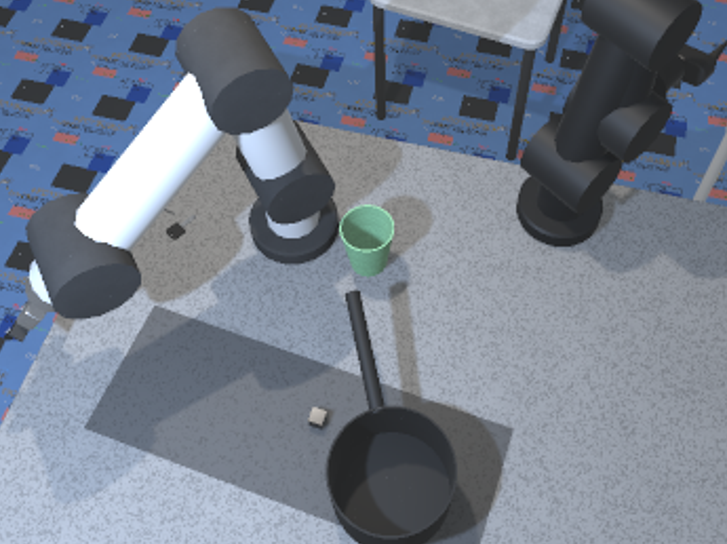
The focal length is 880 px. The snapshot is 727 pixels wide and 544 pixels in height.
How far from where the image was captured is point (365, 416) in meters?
1.211

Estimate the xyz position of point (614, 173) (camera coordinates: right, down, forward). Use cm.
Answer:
(38.4, -14.9, 132.5)

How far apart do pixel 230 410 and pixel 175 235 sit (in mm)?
318

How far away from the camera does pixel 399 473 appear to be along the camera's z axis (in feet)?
4.118

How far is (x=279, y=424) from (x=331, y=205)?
36.0cm

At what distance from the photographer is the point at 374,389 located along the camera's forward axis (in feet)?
3.983

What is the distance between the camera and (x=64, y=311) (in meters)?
1.116

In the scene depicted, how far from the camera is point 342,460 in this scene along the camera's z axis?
49.80 inches

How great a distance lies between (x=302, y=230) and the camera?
1398 mm

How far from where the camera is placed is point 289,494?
1251 mm

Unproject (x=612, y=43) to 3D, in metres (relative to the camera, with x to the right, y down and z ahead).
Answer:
(0.329, -0.302, 1.131)

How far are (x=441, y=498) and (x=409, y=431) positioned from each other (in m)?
0.099

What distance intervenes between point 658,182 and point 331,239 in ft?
4.011

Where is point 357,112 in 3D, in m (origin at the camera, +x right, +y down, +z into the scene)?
(-0.018, -0.445, 2.443)

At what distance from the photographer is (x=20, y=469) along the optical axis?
4.211ft

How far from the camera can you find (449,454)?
119.3cm
